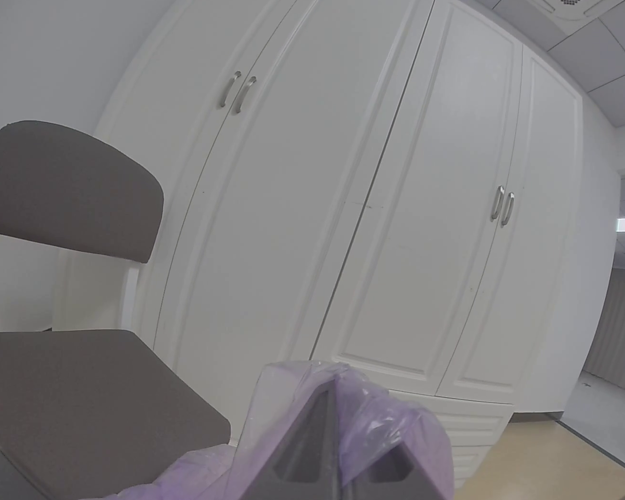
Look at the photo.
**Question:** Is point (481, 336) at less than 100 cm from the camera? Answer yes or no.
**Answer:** yes

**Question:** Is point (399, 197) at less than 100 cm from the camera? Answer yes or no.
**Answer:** yes

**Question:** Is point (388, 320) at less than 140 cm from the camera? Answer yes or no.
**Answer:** yes

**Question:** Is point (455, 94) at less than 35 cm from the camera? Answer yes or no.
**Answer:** no

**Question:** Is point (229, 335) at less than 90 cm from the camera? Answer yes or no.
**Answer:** yes

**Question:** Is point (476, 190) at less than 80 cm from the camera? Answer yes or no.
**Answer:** yes

